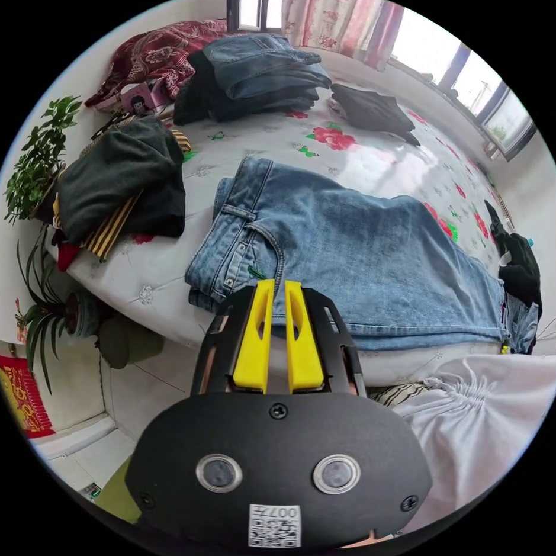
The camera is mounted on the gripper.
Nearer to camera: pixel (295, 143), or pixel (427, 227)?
Pixel (427, 227).
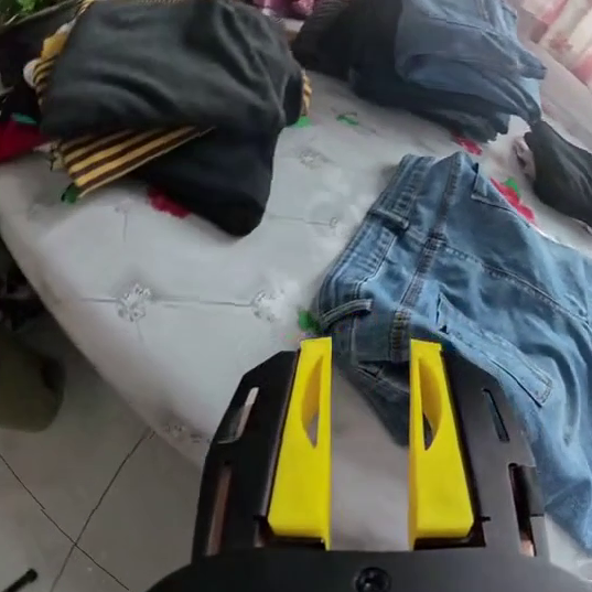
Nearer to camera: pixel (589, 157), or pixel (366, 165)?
Pixel (366, 165).
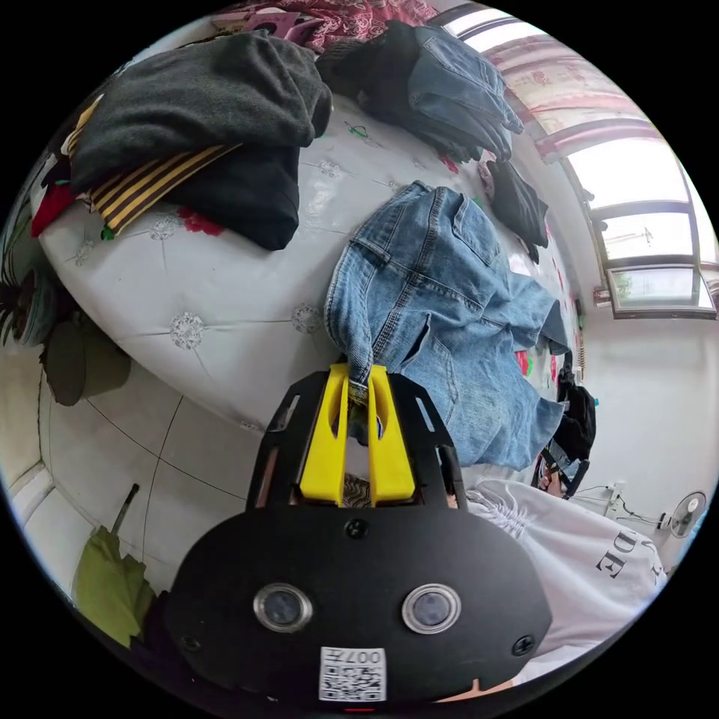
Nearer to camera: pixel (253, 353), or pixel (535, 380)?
Pixel (253, 353).
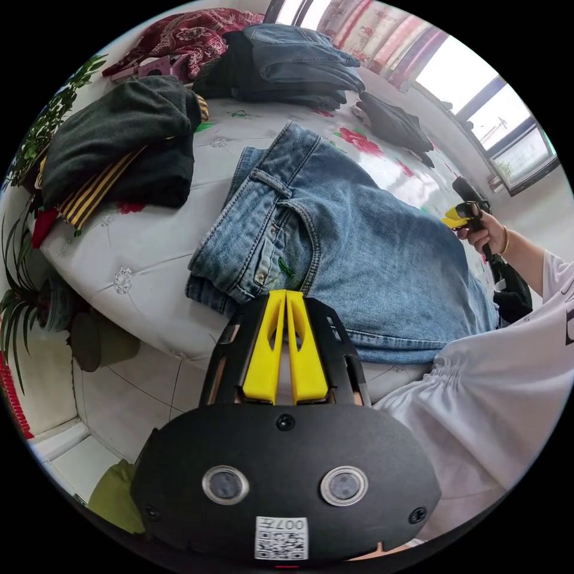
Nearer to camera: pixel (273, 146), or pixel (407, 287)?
Pixel (273, 146).
